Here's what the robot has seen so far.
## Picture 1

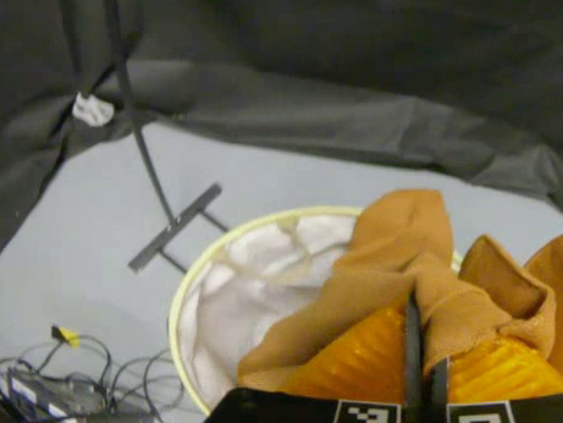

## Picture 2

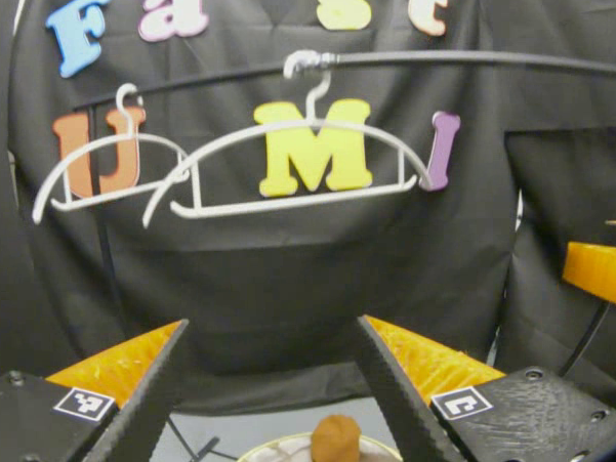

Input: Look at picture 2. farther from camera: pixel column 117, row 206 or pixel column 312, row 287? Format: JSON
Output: {"value": "pixel column 312, row 287"}
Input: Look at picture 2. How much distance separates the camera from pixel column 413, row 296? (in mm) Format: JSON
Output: {"value_mm": 1069}
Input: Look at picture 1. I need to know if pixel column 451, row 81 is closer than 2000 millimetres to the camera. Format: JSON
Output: {"value": true}
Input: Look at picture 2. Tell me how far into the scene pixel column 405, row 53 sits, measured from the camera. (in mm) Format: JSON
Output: {"value_mm": 282}
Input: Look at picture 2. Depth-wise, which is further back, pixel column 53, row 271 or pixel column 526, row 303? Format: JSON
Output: {"value": "pixel column 526, row 303"}
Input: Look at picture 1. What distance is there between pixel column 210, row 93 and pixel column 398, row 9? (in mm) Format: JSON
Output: {"value_mm": 500}
